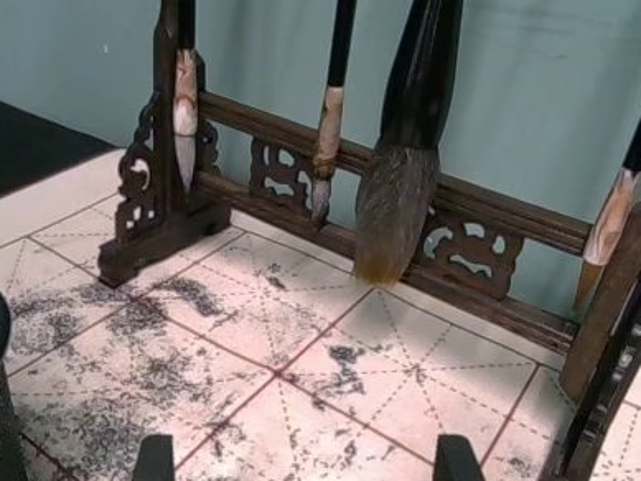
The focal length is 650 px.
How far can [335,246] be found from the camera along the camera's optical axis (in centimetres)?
33.4

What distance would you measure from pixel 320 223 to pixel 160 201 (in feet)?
0.348

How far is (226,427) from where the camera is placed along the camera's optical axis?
28.8 centimetres

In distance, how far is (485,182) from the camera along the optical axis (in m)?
0.396

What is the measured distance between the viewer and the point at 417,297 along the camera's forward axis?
390 mm

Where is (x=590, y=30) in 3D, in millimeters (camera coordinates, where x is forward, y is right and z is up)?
(340, 138, 108)

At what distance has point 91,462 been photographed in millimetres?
265

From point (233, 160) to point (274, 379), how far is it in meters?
0.161

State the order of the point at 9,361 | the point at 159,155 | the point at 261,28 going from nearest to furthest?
1. the point at 9,361
2. the point at 159,155
3. the point at 261,28

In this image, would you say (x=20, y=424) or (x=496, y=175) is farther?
(x=496, y=175)

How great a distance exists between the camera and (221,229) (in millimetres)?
430

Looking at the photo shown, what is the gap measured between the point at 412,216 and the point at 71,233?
24.3 centimetres

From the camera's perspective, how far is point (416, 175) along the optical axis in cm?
26.5

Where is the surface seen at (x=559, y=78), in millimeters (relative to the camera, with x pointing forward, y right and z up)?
(356, 128, 87)

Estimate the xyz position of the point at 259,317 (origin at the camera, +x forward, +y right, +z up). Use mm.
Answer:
(358, -34, -43)

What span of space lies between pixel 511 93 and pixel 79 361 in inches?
10.79

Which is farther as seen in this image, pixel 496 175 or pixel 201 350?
pixel 496 175

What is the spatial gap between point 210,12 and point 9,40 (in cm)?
23.4

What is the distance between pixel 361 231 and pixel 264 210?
0.266 feet

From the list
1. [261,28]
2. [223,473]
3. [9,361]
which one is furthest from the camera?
[261,28]

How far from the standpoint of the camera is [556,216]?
0.264m

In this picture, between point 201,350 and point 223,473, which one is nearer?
point 223,473

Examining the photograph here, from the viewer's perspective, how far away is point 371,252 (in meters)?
0.285
